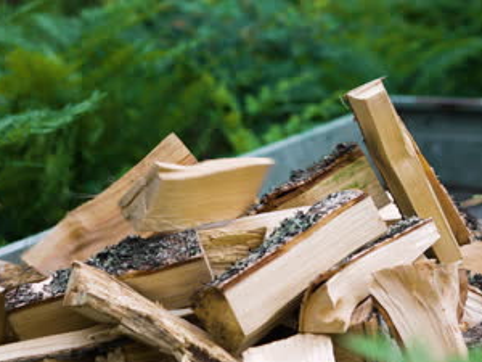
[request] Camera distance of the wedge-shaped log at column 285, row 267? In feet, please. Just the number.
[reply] 5.3
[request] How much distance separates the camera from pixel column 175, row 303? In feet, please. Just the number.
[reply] 5.5
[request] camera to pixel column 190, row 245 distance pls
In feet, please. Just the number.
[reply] 5.5
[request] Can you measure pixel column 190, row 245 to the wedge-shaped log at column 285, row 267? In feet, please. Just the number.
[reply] 0.5
